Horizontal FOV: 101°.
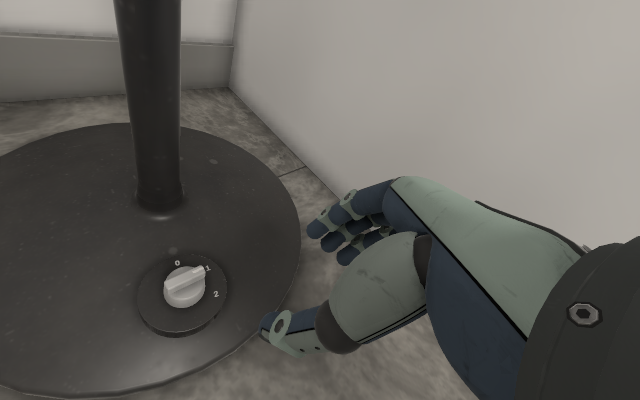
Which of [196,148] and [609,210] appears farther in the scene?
[196,148]

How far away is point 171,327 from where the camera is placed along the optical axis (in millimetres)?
211

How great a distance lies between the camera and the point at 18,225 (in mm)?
226

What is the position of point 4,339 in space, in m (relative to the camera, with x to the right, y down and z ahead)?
(-0.221, 0.098, 0.186)

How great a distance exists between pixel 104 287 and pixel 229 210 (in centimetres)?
12.9

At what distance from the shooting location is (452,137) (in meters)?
0.295

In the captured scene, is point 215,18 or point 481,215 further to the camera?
point 215,18

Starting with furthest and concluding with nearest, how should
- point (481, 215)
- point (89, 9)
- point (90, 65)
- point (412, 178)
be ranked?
point (90, 65)
point (89, 9)
point (412, 178)
point (481, 215)

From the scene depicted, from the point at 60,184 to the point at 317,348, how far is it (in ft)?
1.007

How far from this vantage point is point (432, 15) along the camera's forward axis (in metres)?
0.267

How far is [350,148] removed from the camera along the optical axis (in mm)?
390

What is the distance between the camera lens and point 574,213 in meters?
0.249

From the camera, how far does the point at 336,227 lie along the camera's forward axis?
6.50 inches

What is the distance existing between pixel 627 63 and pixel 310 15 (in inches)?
12.76

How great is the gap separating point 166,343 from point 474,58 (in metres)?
0.377

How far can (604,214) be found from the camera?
0.236 meters

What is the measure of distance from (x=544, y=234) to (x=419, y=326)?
327 mm

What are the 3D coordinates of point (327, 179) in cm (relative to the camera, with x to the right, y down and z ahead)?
(1.3, -3.4, 44.3)

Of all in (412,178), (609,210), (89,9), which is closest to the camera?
(412,178)

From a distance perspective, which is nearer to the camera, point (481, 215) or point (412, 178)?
point (481, 215)

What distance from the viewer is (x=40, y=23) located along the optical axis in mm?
304

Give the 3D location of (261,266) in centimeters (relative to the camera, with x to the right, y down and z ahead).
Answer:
(-6.4, 7.2, 28.9)

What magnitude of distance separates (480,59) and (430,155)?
10.5cm
